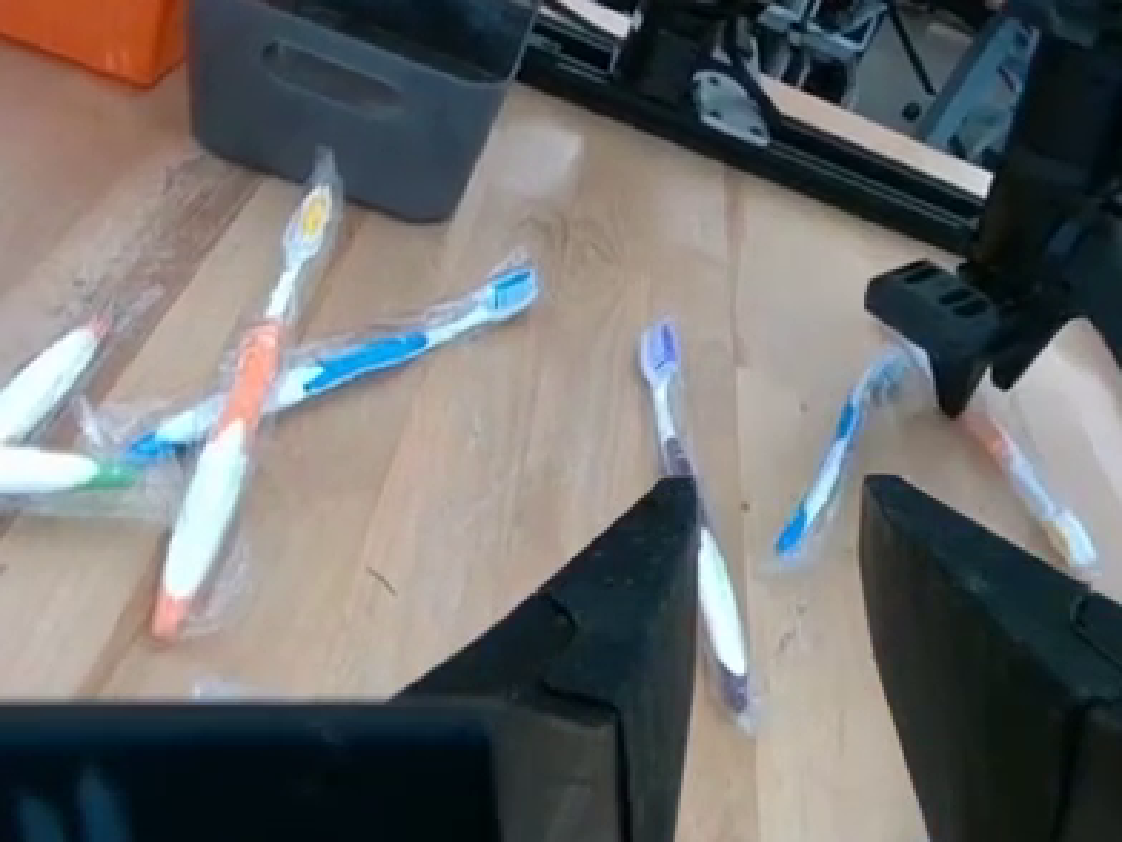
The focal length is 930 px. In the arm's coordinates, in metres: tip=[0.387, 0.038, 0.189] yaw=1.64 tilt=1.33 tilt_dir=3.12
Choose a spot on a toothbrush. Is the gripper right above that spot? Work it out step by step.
Toothbrush: pixel (327, 368)
Spot straight below the gripper: below the picture
Gap right in the picture ≈ -0.089 m
Gap up in the picture ≈ 0.198 m
Picture right, in the arm's axes = (cos(yaw), sin(yaw)) = (cos(1.64), sin(1.64)) = (-0.069, 0.998)
Picture up, in the arm's axes = (-sin(yaw), cos(yaw)) = (-0.998, -0.069)
Move = gap right × picture right + gap up × picture up = -0.089 × (-0.069, 0.998) + 0.198 × (-0.998, -0.069) = (-0.191, -0.102) m
New position = tip + move = (0.387, 0.038) + (-0.191, -0.102) = (0.196, -0.064) m
Distance to move = √((-0.191)² + (-0.102)²) = 0.217 m
Lined up (within 0.02 m)? 0.217 ≥ 0.02, so no
